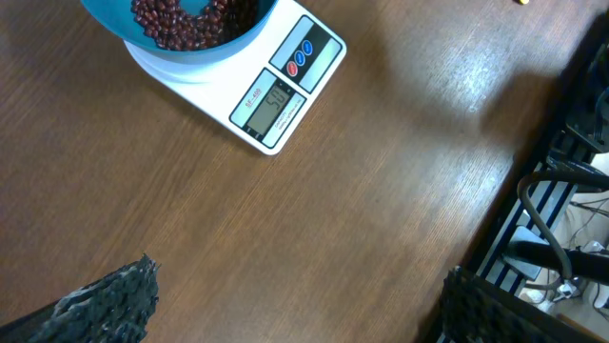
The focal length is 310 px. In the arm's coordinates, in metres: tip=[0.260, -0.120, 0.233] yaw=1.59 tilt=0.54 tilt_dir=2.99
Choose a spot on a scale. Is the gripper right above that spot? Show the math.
Scale: at (254, 89)
Spot straight below the gripper: (281, 219)
Gap right in the picture: about -0.030 m
Gap up in the picture: about 0.136 m
Picture right, in the arm's axes = (cos(yaw), sin(yaw)) = (cos(1.59), sin(1.59)) = (-0.019, 1.000)
Picture up, in the arm's axes = (-sin(yaw), cos(yaw)) = (-1.000, -0.019)
Move = gap right * picture right + gap up * picture up = -0.030 * (-0.019, 1.000) + 0.136 * (-1.000, -0.019) = (-0.135, -0.033) m
New position = tip + move = (0.260, -0.120) + (-0.135, -0.033) = (0.125, -0.153) m
Length of the move = sqrt((-0.135)^2 + (-0.033)^2) = 0.139 m
Lined up (within 0.02 m)? 0.139 >= 0.02, so no
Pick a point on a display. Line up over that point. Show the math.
Display: at (267, 112)
Spot straight below the gripper: (281, 219)
Gap right in the picture: about -0.016 m
Gap up in the picture: about 0.112 m
Picture right, in the arm's axes = (cos(yaw), sin(yaw)) = (cos(1.59), sin(1.59)) = (-0.019, 1.000)
Picture up, in the arm's axes = (-sin(yaw), cos(yaw)) = (-1.000, -0.019)
Move = gap right * picture right + gap up * picture up = -0.016 * (-0.019, 1.000) + 0.112 * (-1.000, -0.019) = (-0.112, -0.018) m
New position = tip + move = (0.260, -0.120) + (-0.112, -0.018) = (0.148, -0.138) m
Length of the move = sqrt((-0.112)^2 + (-0.018)^2) = 0.113 m
Lined up to begin with (within 0.02 m)? 0.113 >= 0.02, so no
